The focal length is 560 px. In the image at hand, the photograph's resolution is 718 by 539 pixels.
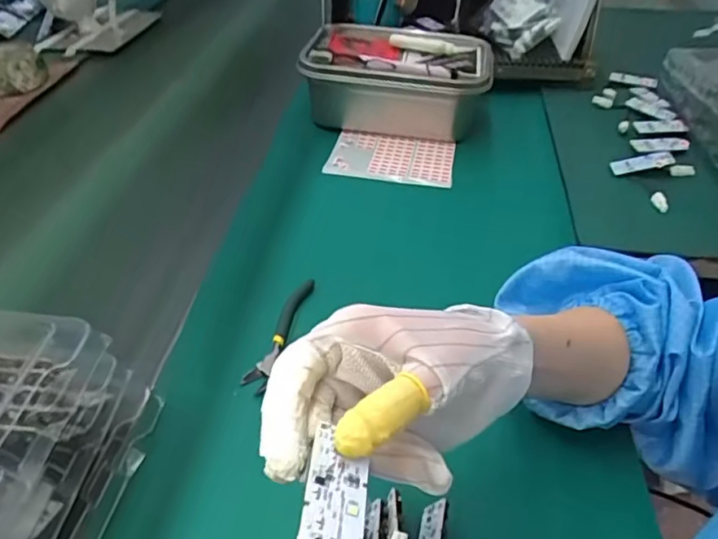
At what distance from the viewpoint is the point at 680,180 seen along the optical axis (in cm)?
65.3

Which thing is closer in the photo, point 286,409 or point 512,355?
point 286,409

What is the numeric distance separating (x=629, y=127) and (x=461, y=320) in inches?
23.72

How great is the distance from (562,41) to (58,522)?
0.867 meters

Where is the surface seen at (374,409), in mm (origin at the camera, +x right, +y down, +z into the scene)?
(6, 55, 221)

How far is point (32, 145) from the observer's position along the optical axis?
2.568 ft

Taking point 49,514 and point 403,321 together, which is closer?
point 403,321

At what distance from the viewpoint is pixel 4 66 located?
31.32 inches

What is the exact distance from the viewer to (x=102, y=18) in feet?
3.306

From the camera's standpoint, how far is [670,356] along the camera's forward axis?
0.364 meters

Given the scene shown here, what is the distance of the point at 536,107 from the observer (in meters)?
0.805

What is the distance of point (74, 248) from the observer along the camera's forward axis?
79.3 centimetres

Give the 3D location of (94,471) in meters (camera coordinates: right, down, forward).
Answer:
(-0.170, 0.130, 0.363)

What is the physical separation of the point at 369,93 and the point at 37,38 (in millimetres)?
740

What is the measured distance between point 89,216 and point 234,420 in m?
0.520

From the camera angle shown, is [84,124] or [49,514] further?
[84,124]

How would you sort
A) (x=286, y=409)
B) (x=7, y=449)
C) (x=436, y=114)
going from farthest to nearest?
(x=436, y=114) → (x=7, y=449) → (x=286, y=409)

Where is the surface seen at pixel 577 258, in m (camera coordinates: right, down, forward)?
(0.164, -0.008, 0.423)

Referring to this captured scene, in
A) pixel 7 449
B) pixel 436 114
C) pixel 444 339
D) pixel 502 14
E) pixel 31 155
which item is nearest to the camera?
pixel 444 339

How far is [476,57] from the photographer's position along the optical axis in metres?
0.752

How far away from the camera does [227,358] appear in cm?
83.5

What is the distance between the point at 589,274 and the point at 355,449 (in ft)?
0.925

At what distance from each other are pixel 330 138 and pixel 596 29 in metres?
0.494
